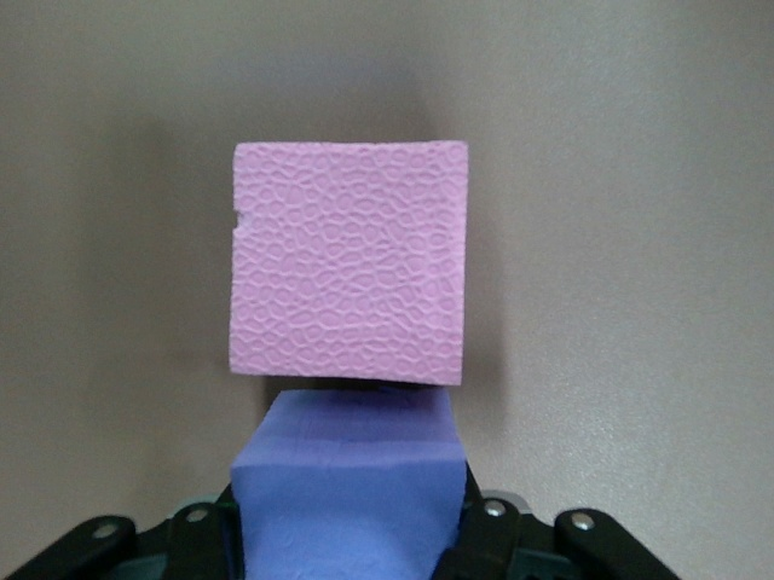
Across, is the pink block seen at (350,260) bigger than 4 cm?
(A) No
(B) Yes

(B)

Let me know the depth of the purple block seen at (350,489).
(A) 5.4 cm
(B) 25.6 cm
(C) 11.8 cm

(C)

